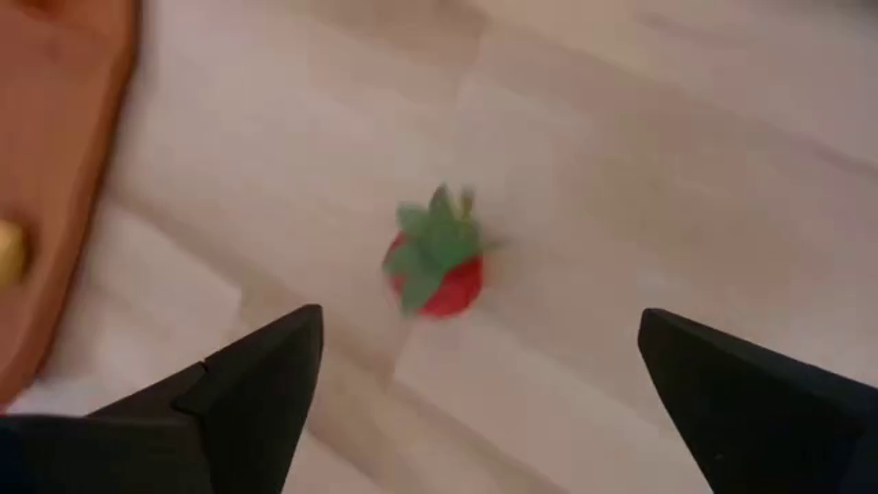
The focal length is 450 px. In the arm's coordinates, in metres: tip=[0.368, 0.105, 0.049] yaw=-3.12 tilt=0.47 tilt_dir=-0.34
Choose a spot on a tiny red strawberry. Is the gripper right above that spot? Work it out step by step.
Tiny red strawberry: at (438, 261)
Going straight down, the gripper lands at: (527, 280)
Error right in the picture ≈ -0.024 m
Error up in the picture ≈ 0.010 m
Picture right, in the arm's axes = (cos(yaw), sin(yaw)) = (cos(-3.12), sin(-3.12)) = (-1.000, -0.022)
Picture up, in the arm's axes = (-sin(yaw), cos(yaw)) = (0.022, -1.000)
Move = error right · picture right + error up · picture up = -0.024 · (-1.000, -0.022) + 0.010 · (0.022, -1.000) = (0.024, -0.009) m
Goal = tip + move = (0.368, 0.105) + (0.024, -0.009) = (0.392, 0.096) m
Length of the move = √(0.024² + (-0.009)²) = 0.026 m
Lined up (within 0.02 m)? 0.026 ≥ 0.02, so no
